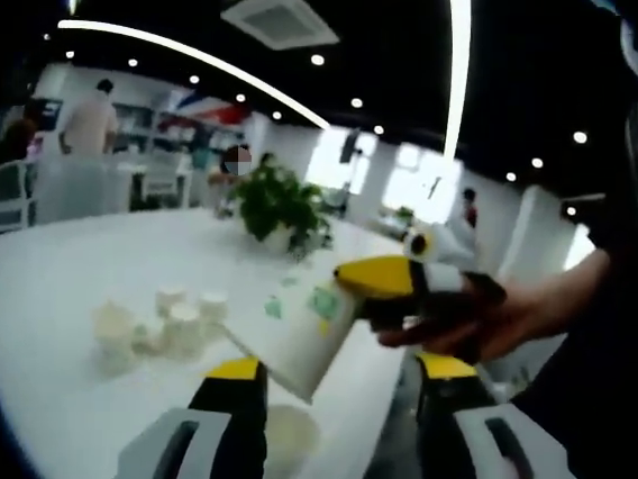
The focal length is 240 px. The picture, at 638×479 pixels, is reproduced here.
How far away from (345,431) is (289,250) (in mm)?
741

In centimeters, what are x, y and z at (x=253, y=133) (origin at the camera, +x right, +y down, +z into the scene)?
(-179.1, -286.5, 583.9)

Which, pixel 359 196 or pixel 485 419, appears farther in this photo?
pixel 359 196

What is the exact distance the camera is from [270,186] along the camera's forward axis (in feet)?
2.62

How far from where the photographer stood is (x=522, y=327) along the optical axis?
0.16m

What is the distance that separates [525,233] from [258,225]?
17.350ft

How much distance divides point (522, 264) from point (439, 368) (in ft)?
17.76

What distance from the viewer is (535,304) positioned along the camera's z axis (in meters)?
0.16

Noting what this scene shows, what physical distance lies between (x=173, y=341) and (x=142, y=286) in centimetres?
24.6

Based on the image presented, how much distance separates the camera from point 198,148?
3.38m

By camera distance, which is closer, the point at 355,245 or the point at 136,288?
the point at 136,288

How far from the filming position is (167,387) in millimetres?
249

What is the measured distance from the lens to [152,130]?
11.729 feet

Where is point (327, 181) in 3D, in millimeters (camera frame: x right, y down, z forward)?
(189, -1354, 5493)

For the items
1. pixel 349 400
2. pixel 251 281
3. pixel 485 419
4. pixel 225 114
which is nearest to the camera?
pixel 485 419

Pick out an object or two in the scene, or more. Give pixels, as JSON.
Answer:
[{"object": "table", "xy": [53, 397]}]

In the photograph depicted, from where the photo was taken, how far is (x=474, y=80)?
2031 millimetres

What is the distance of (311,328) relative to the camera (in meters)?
0.12
